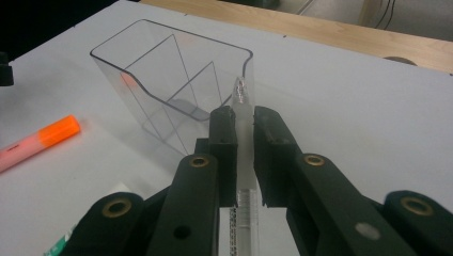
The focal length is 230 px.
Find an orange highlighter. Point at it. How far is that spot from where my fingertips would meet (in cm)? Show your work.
Where the fingertips would meet: at (244, 141), depth ~ 11.2 cm
Orange highlighter: at (53, 133), depth ~ 26.2 cm
Forward = object depth - fingertip depth = 26.2 - 11.2 = 15.0 cm
Right of the fingertips ~ -20.4 cm
Down from the fingertips ~ 0.0 cm
Straight-line distance = sqrt(forward**2 + right**2 + down**2) = sqrt(15.0**2 + (-20.4)**2 + 0.0**2) = 25.3 cm
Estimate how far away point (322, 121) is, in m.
0.243
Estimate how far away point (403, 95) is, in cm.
24.9
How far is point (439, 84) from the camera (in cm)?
25.1
